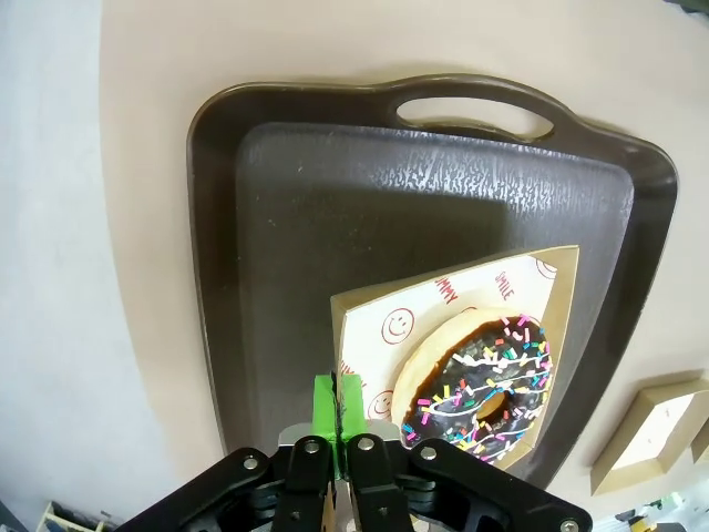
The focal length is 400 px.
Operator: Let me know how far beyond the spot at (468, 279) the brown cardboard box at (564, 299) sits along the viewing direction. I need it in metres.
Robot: 0.026 metres
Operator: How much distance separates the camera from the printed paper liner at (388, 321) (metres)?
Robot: 0.157 metres
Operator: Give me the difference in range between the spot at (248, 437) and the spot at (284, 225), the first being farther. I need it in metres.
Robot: 0.076 metres
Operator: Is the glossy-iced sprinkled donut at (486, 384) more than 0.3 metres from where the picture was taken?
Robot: no
